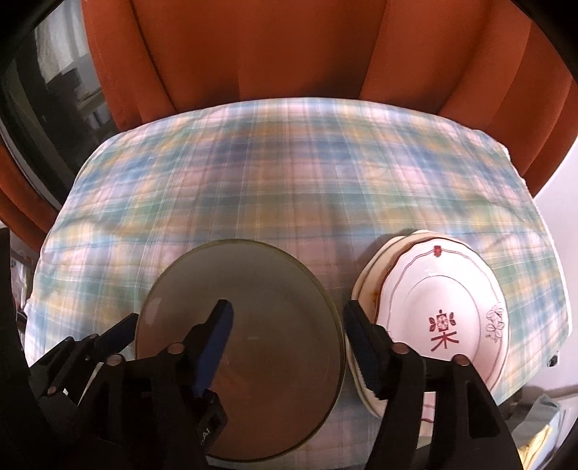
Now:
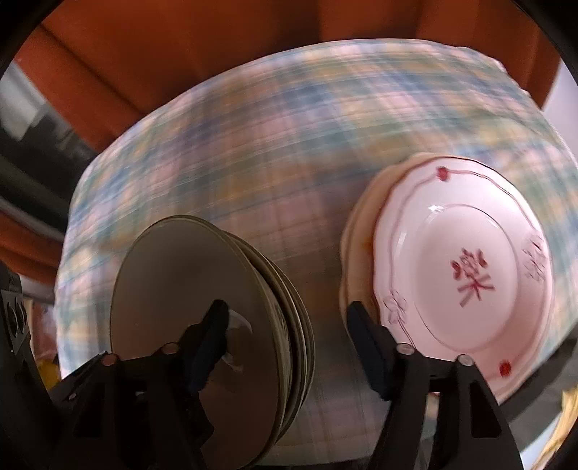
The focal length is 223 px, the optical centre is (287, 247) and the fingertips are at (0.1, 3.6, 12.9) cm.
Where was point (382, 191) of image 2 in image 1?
[392, 256]
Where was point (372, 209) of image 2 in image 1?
[381, 269]
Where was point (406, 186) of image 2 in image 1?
[409, 256]
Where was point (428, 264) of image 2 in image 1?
[413, 316]
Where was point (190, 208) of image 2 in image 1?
[215, 223]
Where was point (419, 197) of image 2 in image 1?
[417, 265]
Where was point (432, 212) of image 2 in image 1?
[424, 278]
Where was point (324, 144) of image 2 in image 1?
[345, 201]
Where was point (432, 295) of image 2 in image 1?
[412, 340]
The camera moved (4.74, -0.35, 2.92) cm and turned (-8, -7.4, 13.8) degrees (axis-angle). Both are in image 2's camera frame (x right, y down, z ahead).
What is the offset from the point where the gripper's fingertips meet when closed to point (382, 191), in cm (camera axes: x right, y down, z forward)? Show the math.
In image 1: (392, 256)
Lens distortion: too large to triangulate
Depth: about 14.1 cm
Right of the camera: about 6.6 cm
Down from the camera: about -3.9 cm
Offset = (right, down, depth) - fingertips = (6.6, -3.9, 14.1) - (0.1, 3.6, 12.9) = (6.5, -7.5, 1.2) cm
Between the fingers? no
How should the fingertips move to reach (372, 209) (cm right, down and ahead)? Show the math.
In image 1: (381, 269)
Lens distortion: too large to triangulate
Depth: about 13.9 cm
Right of the camera: about 5.7 cm
Down from the camera: about -2.5 cm
Offset = (right, down, depth) - fingertips = (5.7, -2.5, 13.9) - (0.1, 3.6, 12.9) = (5.6, -6.1, 1.0) cm
Between the fingers? no
